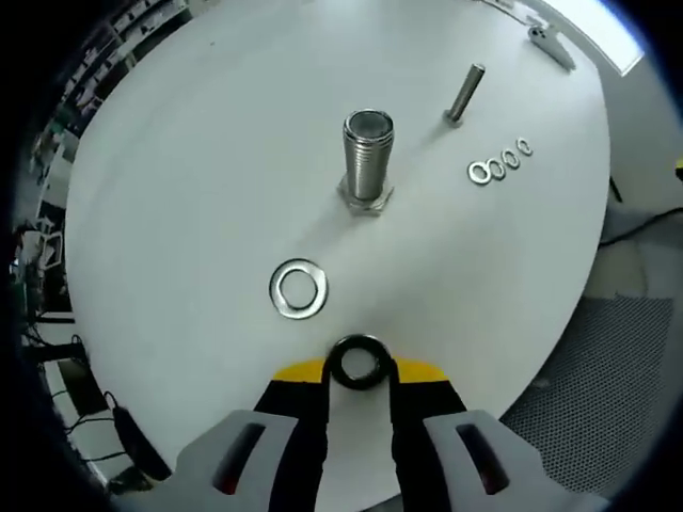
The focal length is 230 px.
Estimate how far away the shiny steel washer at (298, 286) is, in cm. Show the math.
Actual size ≈ 3.5 cm
Edges: (298, 259), (298, 319)
Apparent size = 319 - 259 = 60 px
Distance = focal length · actual size / apparent size = 230 · 3.5 / 60 = 13.4 cm
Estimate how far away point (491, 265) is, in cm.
13.1
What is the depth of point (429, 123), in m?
0.144
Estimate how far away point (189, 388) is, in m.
0.121
